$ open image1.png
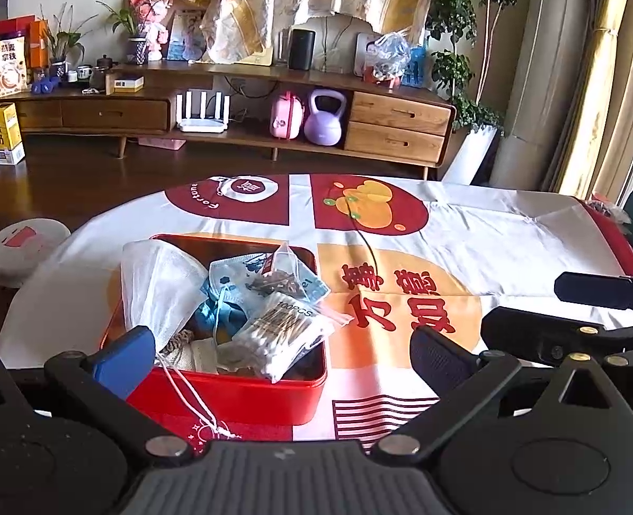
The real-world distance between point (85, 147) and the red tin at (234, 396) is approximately 2.07 meters.
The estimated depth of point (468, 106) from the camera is 1.77 meters.
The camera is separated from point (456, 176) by 2.01 meters.
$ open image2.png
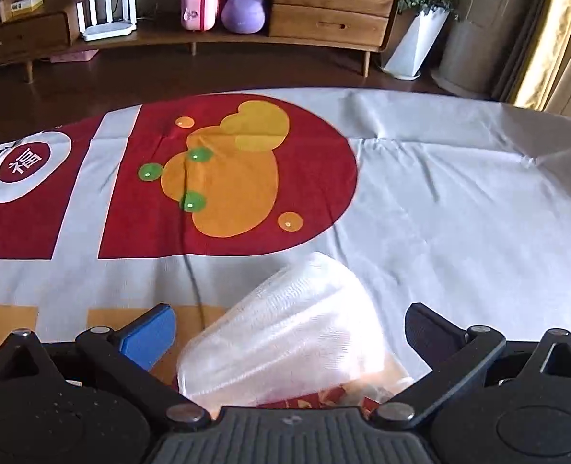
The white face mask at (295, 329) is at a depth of 0.19 meters.
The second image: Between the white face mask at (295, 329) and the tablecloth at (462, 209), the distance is 0.21 meters.
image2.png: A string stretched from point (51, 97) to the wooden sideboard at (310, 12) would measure 1.12 meters.
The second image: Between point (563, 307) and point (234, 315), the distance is 0.28 meters.
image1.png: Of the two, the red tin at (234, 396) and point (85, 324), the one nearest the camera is the red tin at (234, 396).
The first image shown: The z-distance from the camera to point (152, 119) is 1.67 meters.
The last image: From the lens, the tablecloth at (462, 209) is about 0.31 meters away.
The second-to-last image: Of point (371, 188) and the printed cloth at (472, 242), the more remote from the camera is point (371, 188).
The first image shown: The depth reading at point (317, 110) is 1.79 meters.
